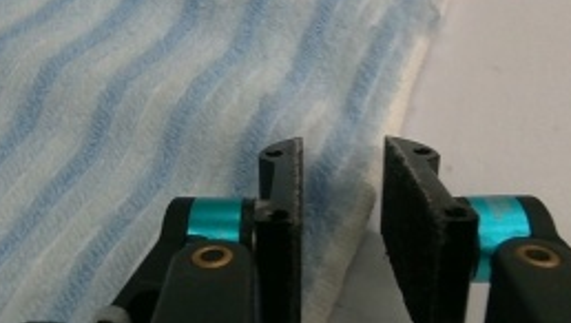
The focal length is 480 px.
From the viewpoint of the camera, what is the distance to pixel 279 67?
136 mm

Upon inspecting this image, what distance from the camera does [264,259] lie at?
7.4 centimetres

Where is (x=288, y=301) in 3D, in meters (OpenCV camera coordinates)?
(0.001, 0.022, 0.076)

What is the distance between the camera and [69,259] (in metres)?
0.107

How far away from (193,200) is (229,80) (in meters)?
0.058

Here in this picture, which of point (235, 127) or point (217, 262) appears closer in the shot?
point (217, 262)

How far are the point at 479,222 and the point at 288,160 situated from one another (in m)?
0.034

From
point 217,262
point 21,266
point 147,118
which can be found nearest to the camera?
point 217,262

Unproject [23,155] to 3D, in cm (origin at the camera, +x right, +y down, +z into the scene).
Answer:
(-6.5, -0.1, 12.0)

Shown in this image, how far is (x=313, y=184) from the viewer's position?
115 mm

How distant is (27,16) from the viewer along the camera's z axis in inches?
5.67

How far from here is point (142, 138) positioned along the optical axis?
123 millimetres

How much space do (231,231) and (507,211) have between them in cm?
4.4

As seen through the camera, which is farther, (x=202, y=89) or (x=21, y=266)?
(x=202, y=89)

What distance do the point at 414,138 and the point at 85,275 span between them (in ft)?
0.281

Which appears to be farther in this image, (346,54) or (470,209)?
(346,54)

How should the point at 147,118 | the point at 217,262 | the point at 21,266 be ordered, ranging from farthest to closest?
the point at 147,118 > the point at 21,266 > the point at 217,262

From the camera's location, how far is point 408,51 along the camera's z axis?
14.0 centimetres

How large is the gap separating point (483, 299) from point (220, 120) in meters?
0.075

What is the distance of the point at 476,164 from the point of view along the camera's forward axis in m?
0.121

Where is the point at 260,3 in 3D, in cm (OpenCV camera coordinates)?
(-0.8, -4.9, 14.9)

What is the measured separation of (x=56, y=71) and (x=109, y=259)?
5.9 cm

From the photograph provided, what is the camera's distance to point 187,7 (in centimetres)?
14.7
